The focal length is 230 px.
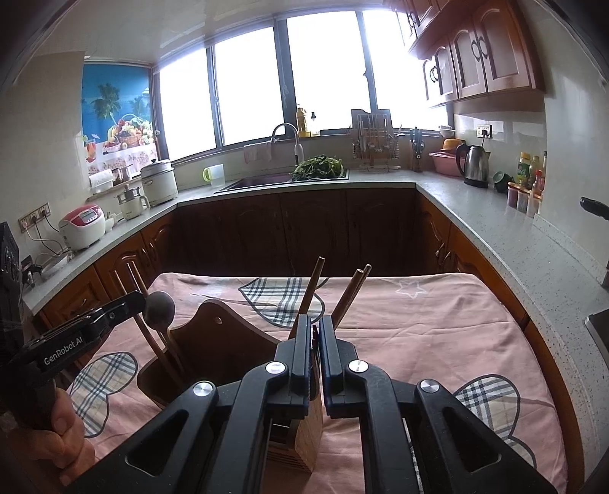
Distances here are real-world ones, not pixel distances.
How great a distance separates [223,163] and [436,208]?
160.6 centimetres

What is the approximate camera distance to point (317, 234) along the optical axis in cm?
128.7

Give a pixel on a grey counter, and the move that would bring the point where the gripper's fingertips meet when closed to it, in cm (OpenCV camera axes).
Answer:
[495, 235], offset (48.8, -10.5, 34.4)

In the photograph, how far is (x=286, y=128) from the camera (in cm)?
151.2

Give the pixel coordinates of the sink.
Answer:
(266, 180)

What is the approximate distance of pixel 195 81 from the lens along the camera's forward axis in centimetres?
151.5

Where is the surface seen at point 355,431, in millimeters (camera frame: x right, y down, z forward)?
(53, 195, 213)

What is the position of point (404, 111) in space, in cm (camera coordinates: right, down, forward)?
(74.5, -116.7, 145.5)

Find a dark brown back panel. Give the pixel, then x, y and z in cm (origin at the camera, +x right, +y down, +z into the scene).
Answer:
(213, 342), at (-7.8, 6.6, 17.0)

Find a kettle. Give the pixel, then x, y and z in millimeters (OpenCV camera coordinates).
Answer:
(474, 164), at (873, -508, 935)

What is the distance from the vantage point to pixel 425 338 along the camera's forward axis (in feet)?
1.03

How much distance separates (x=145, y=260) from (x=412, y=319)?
131.4 cm

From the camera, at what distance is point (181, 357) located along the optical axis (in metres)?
0.18

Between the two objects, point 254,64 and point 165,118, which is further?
point 165,118

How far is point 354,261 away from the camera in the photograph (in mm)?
1328

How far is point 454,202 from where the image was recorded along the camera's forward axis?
2.384 feet

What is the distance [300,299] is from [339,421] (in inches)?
9.75

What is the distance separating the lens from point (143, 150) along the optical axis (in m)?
1.61

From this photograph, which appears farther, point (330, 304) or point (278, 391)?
point (330, 304)

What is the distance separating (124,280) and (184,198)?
0.69 m

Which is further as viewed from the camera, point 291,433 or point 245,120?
point 245,120
